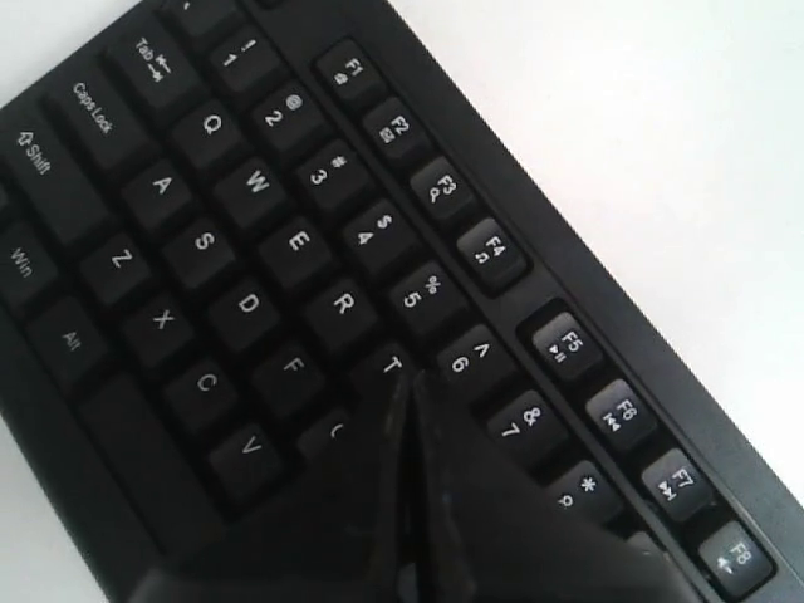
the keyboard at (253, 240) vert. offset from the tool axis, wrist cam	Up by 28 mm
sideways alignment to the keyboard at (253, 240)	Left by 38 mm
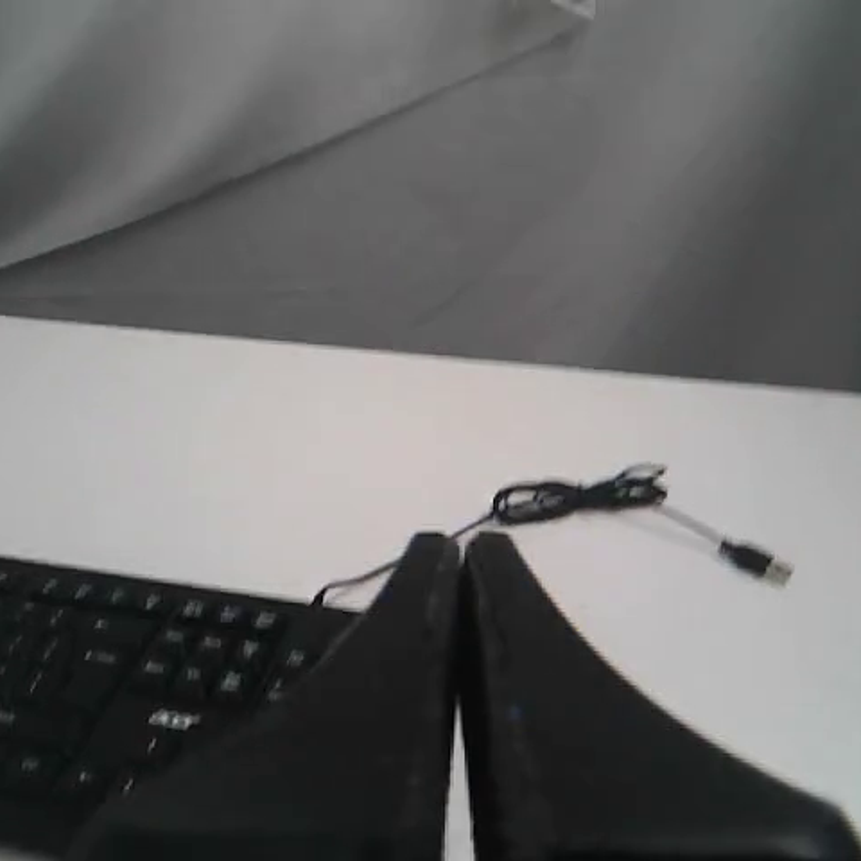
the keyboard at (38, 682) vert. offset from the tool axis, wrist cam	Down by 197 mm
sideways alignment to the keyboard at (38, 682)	Left by 189 mm
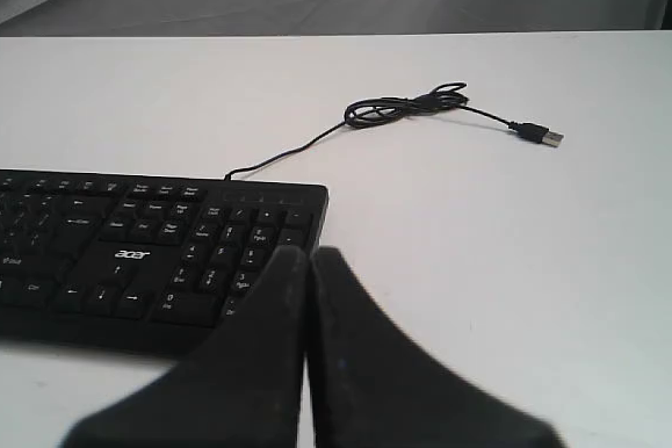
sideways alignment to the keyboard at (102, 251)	Left by 126 mm
